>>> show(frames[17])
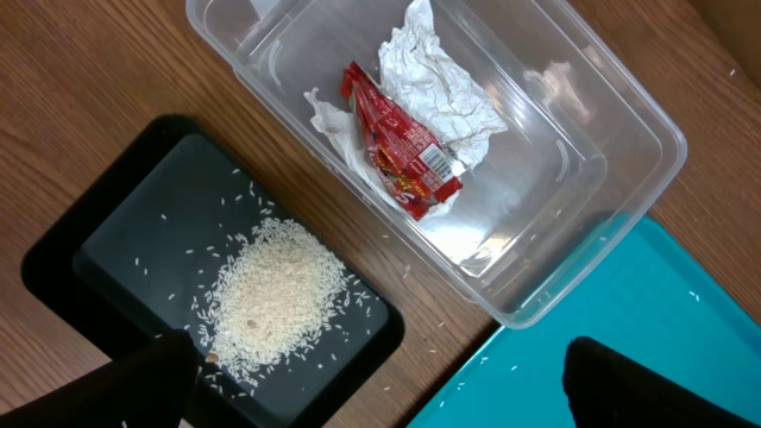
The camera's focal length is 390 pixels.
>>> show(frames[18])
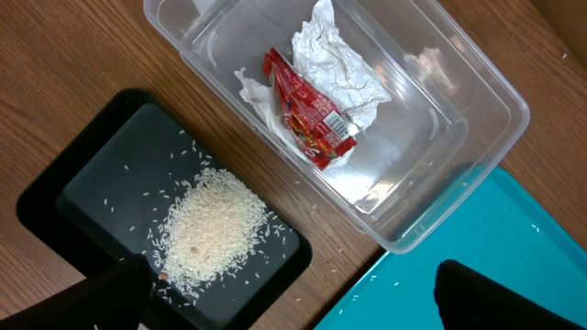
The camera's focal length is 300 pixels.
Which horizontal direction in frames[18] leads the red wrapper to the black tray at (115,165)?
Left

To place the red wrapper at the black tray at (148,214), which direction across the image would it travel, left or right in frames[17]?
Left

